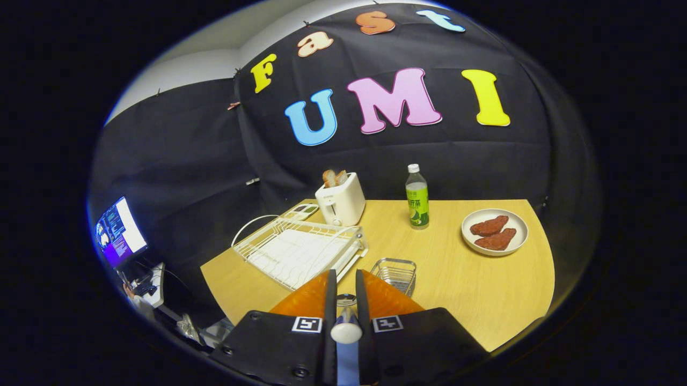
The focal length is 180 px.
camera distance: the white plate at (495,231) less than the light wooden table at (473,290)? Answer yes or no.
No.
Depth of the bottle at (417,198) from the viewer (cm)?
Roughly 43.6 centimetres.
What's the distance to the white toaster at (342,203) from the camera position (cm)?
Roughly 55.7 centimetres.
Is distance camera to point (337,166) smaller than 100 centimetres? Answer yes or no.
Yes.
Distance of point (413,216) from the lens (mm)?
Roughly 472 millimetres.
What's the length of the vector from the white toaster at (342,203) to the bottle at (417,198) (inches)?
Roughly 9.2 inches.
